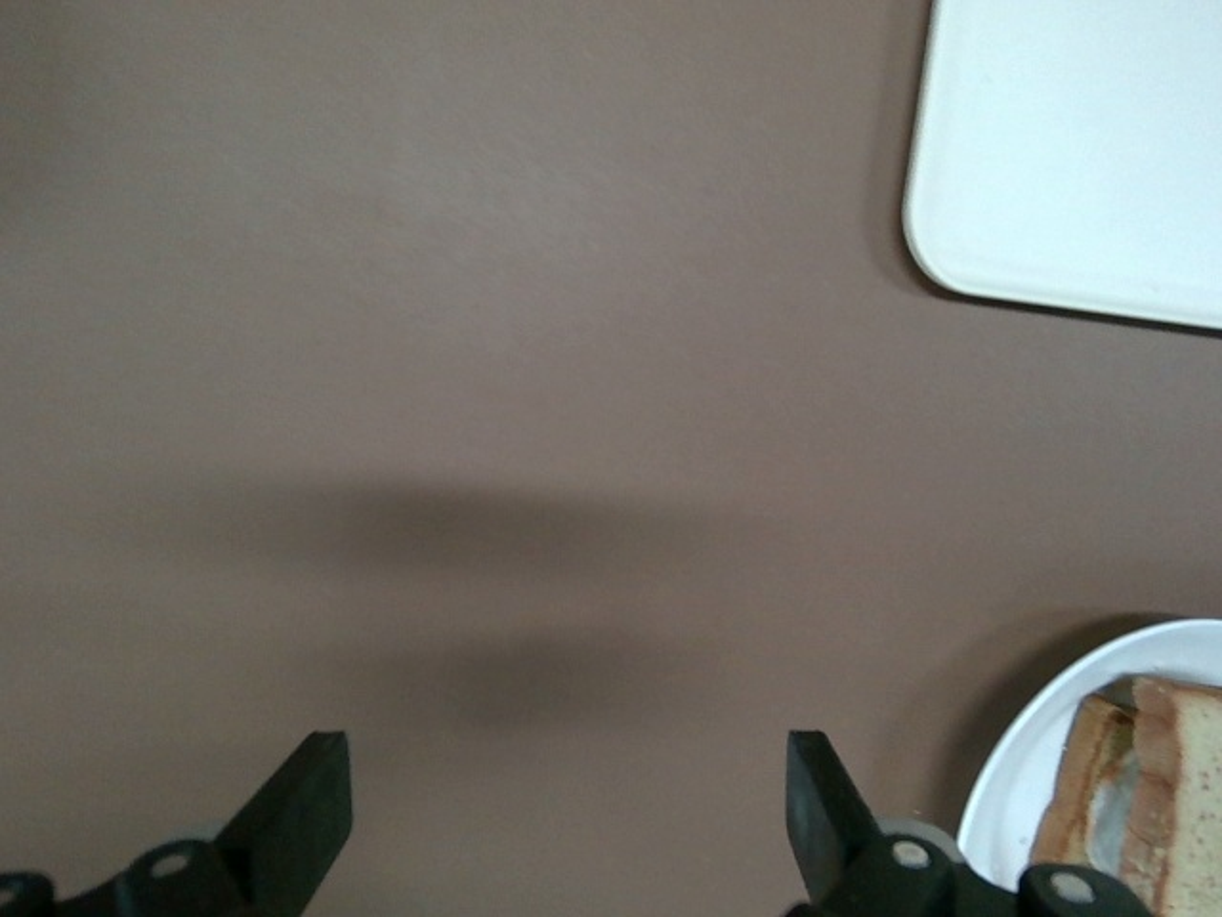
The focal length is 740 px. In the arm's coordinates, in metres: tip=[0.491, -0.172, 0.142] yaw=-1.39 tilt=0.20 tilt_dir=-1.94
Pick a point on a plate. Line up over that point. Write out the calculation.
Plate: at (1012, 793)
Spot straight below the gripper: (532, 553)
Gap right in the image: about 0.227 m
Gap up in the image: about -0.137 m
Image right, in the arm's axes = (cos(yaw), sin(yaw)) = (cos(-1.39), sin(-1.39)) = (0.180, -0.984)
Image up, in the arm's axes = (-sin(yaw), cos(yaw)) = (0.984, 0.180)
Move = gap right * image right + gap up * image up = 0.227 * (0.180, -0.984) + (-0.137) * (0.984, 0.180) = (-0.094, -0.248) m
Target = tip + move = (0.491, -0.172) + (-0.094, -0.248) = (0.397, -0.420) m
Length of the move = sqrt((-0.094)^2 + (-0.248)^2) = 0.265 m
Lined up already (within 0.02 m)? 0.265 >= 0.02, so no
